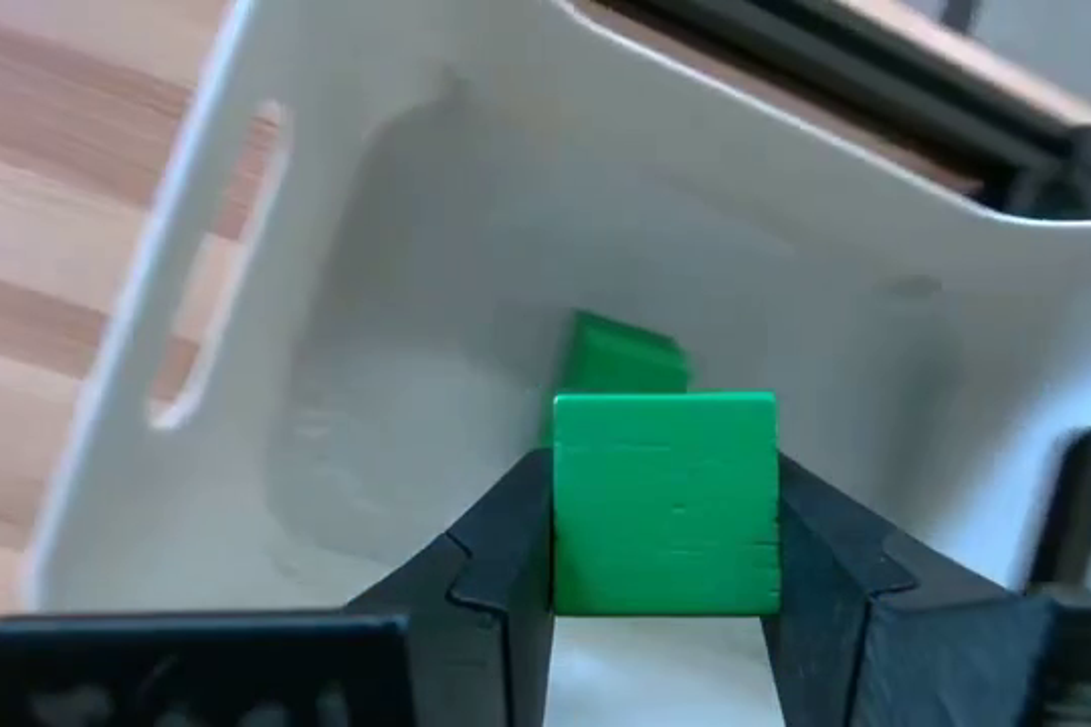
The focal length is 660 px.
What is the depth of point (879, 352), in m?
0.200
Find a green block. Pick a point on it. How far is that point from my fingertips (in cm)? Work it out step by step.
Where the fingertips would meet: at (650, 476), depth ≈ 10.9 cm
Green block: at (665, 455), depth ≈ 8.8 cm
Forward = object depth − fingertip depth = 8.8 − 10.9 = -2.1 cm
Right of the fingertips ≈ 0.0 cm
Down from the fingertips ≈ -0.6 cm
Straight-line distance = √(forward² + right² + down²) = √((-2.1)² + 0.0² + (-0.6)²) = 2.2 cm
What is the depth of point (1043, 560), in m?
0.161
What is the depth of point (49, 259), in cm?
16.0
